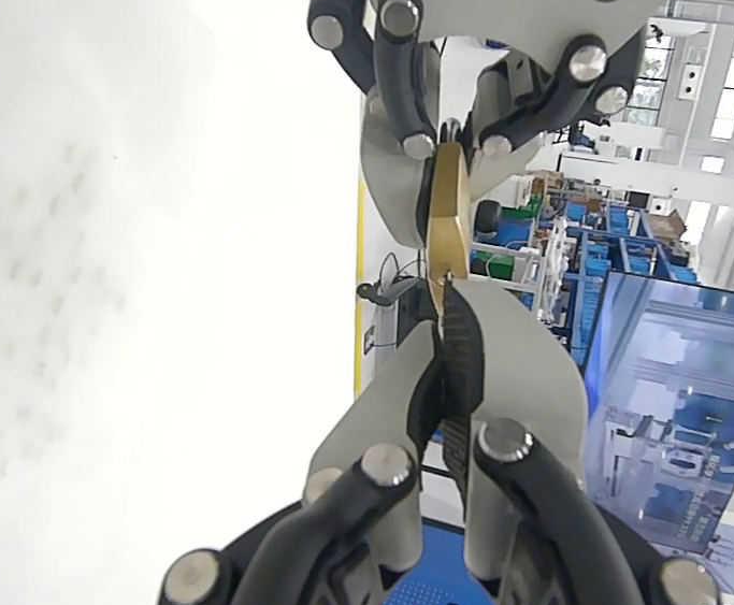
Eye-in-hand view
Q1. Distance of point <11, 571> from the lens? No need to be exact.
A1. Estimated at 24 cm.

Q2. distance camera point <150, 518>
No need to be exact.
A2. About 32 cm.

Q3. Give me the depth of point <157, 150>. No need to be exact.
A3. That's 27 cm.

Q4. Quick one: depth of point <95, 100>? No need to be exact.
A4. Estimated at 23 cm.

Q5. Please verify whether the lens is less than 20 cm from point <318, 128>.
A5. no

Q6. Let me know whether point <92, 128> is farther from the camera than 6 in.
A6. yes

